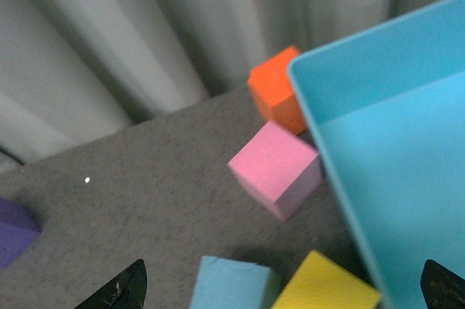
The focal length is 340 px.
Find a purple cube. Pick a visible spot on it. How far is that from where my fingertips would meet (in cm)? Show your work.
Where the fingertips would meet: pixel (275, 268), depth: about 10.0 cm
Purple cube: pixel (7, 229), depth: about 37.2 cm
Ahead = object depth - fingertip depth = 37.2 - 10.0 = 27.2 cm
Right of the fingertips: about -27.8 cm
Down from the fingertips: about 1.8 cm
Distance = sqrt(ahead^2 + right^2 + down^2) = sqrt(27.2^2 + (-27.8)^2 + 1.8^2) = 38.9 cm
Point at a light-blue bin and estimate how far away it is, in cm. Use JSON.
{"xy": [409, 100], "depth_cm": 35.7}
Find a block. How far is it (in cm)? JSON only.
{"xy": [325, 306], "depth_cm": 23.5}
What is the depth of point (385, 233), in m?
0.306
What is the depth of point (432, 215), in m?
0.304
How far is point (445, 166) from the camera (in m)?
0.319
